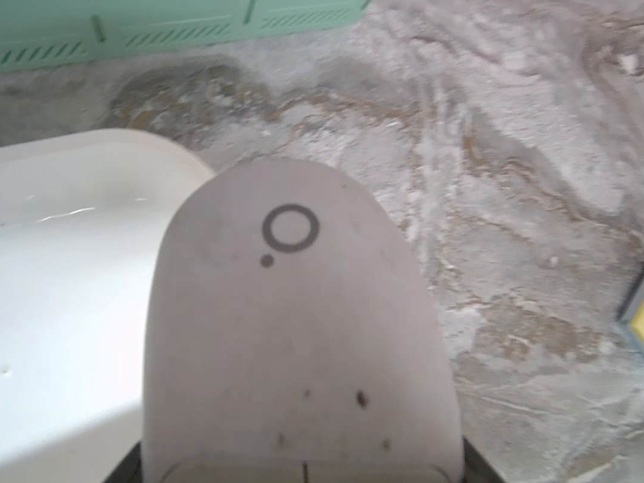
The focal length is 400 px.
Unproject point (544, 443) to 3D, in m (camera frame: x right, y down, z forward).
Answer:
(0.164, 0.140, 0.317)

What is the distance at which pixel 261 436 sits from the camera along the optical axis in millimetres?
68

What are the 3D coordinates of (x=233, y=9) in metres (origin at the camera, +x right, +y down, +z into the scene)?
(-0.047, -0.113, 0.203)

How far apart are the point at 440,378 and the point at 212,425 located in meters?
0.041

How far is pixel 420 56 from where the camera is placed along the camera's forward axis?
0.290 meters

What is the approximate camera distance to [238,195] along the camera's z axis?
86 mm

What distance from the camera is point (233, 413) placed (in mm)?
68

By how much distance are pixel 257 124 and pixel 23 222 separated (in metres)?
0.135

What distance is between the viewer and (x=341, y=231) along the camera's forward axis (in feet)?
0.269

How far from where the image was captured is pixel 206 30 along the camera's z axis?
214 mm

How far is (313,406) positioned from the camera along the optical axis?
2.70 inches

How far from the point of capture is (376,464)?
0.069m

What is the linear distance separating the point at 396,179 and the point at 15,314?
23.4cm

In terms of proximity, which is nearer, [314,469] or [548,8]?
[314,469]

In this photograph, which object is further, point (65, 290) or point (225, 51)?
point (225, 51)

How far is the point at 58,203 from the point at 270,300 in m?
0.174

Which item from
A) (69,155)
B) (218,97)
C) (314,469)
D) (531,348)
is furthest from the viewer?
(531,348)
